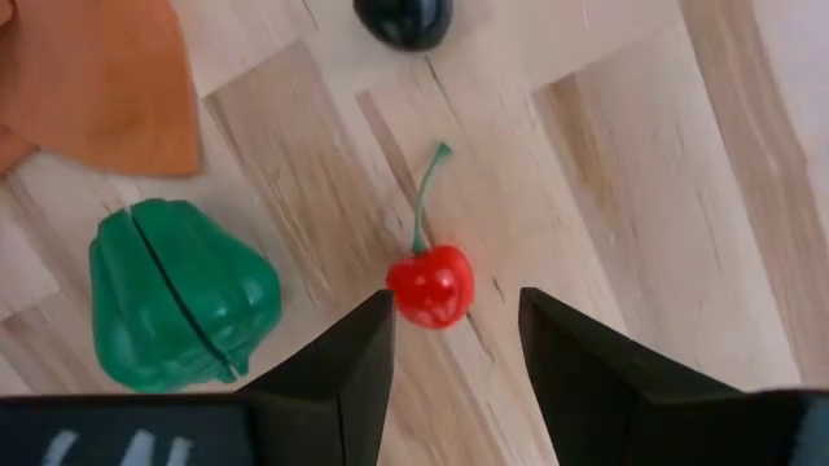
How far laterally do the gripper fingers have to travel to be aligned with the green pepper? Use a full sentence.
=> Compared with the fingertips, the green pepper sits off to the side by 7 cm left.
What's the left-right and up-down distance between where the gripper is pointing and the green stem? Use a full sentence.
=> The gripper is lined up with the green stem once it moves 0 cm left and 3 cm up.
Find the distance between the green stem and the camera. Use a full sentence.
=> The depth at the green stem is 13 cm.
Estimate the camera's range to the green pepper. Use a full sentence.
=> Relative to the camera, the green pepper sits at a depth of 11 cm.
